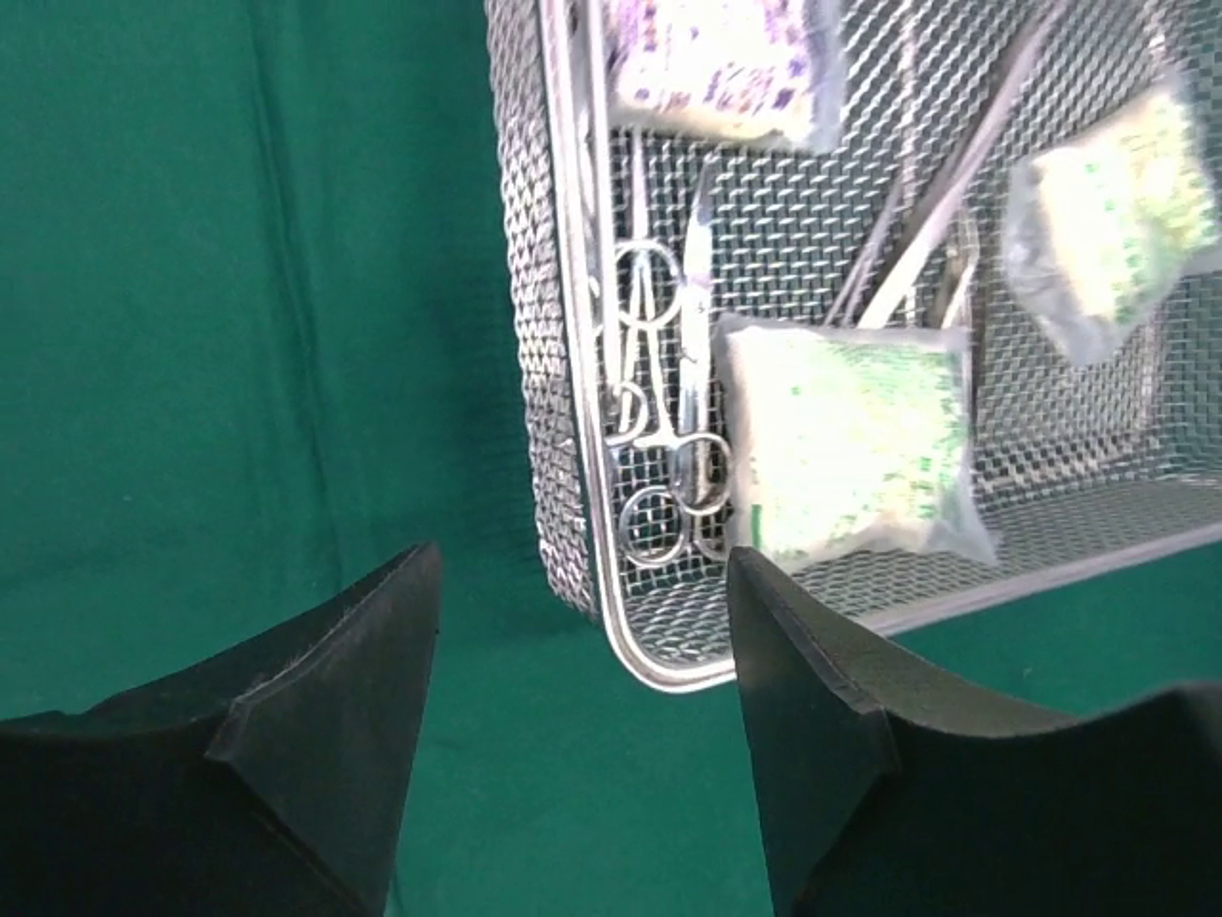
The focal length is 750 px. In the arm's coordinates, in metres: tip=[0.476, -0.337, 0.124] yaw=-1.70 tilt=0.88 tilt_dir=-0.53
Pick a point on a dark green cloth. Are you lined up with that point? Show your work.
Dark green cloth: at (260, 396)
Where the gripper would land if lowered straight down: (468, 507)
Gap right in the picture ≈ -0.057 m
Gap up in the picture ≈ 0.034 m
Picture right, in the arm's axes = (cos(yaw), sin(yaw)) = (cos(-1.70), sin(-1.70)) = (-0.129, -0.992)
Picture up, in the arm's axes = (-sin(yaw), cos(yaw)) = (0.992, -0.129)
Move = gap right × picture right + gap up × picture up = -0.057 × (-0.129, -0.992) + 0.034 × (0.992, -0.129) = (0.041, 0.052) m
Target = tip + move = (0.476, -0.337) + (0.041, 0.052) = (0.517, -0.285) m
Length of the move = √(0.041² + 0.052²) = 0.066 m
Lined up (within 0.02 m)? 0.066 ≥ 0.02, so no
